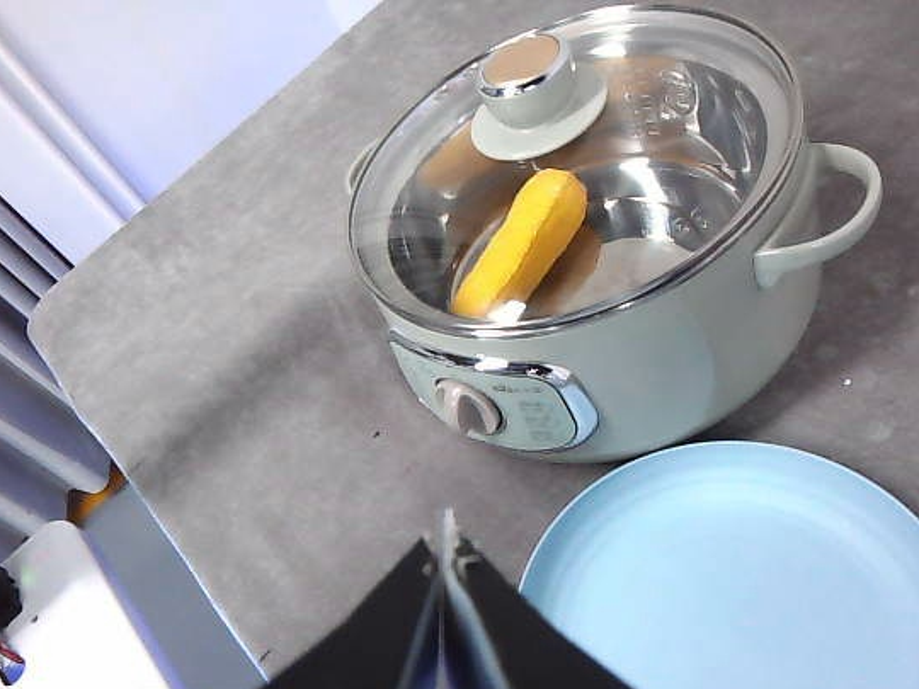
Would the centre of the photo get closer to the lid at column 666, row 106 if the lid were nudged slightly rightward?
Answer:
no
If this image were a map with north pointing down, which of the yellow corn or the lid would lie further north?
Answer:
the yellow corn
